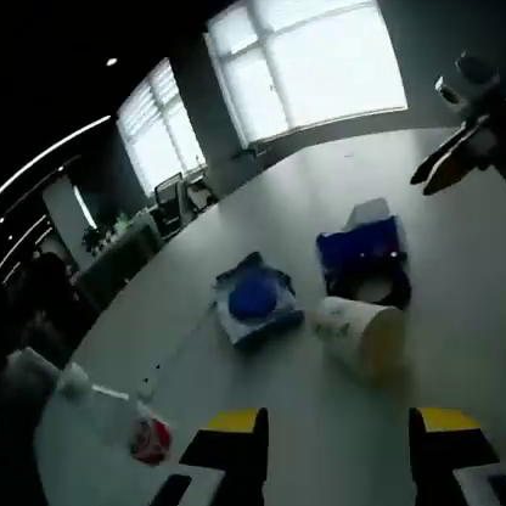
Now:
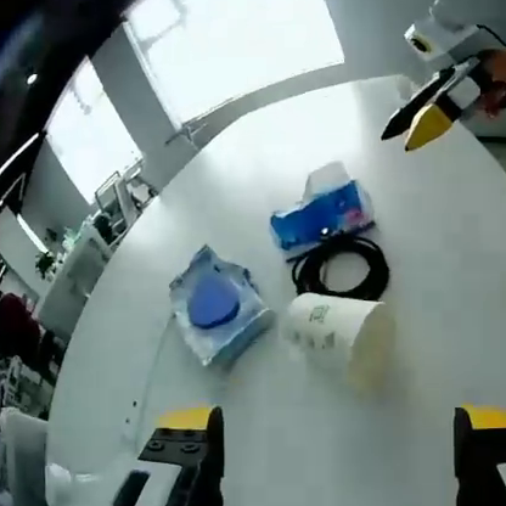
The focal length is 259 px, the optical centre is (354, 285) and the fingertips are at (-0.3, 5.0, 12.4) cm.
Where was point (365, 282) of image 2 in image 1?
[388, 297]
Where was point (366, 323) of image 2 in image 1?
[377, 322]
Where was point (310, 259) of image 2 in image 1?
[345, 276]
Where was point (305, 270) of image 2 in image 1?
[339, 283]
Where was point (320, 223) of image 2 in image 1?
[359, 247]
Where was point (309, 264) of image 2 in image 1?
[343, 279]
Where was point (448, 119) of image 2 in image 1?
[464, 168]
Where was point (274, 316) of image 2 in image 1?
[304, 314]
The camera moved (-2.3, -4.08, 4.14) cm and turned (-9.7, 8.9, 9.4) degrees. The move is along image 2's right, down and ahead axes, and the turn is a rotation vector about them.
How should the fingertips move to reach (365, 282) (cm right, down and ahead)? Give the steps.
Same point in image 1: (388, 297)
Lens distortion: small
With the camera's turn undone = (388, 297) rotated by (9.7, -8.9, -9.4) degrees = (346, 251)
Parallax in y = 251 - 282 = -31 px
Pixels from centre = 251 - 285 = -34 px
Depth = (focal length * move down - pixels from centre * move ahead) / parallax = (259 * (-4.08) - (-34) * 4.14) / (-31) = (-1056.72 - (-140.76)) / (-31) = -915.96 / (-31) = 29.5 cm
Right of the camera = (x - centre x) * depth / focal length = (365 - 354) * 29.5 / 259 = 1.3 cm
Down from the camera = (y - centre y) * depth / focal length = (282 - 285) * 29.5 / 259 = -0.3 cm
Offset = (right, down, depth) - fingertips = (1.3, -0.3, 29.5) - (-0.3, 5.0, 12.4) = (1.6, -5.3, 17.1) cm
Would the fingertips close on that exact spot? no
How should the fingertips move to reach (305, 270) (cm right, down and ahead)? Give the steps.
Same point in image 1: (339, 283)
Lens distortion: small
With the camera's turn undone = (339, 283) rotated by (9.7, -8.9, -9.4) degrees = (294, 244)
Parallax in y = 244 - 270 = -26 px
Pixels from centre = 244 - 285 = -41 px
Depth = (focal length * move down - pixels from centre * move ahead) / parallax = (259 * (-4.08) - (-41) * 4.14) / (-26) = (-1056.72 - (-169.74)) / (-26) = -886.98 / (-26) = 34.1 cm
Right of the camera = (x - centre x) * depth / focal length = (305 - 354) * 34.1 / 259 = -6.5 cm
Down from the camera = (y - centre y) * depth / focal length = (270 - 285) * 34.1 / 259 = -2.0 cm
Offset = (right, down, depth) - fingertips = (-6.5, -2.0, 34.1) - (-0.3, 5.0, 12.4) = (-6.2, -7.0, 21.7) cm
Would the fingertips close on that exact spot? no
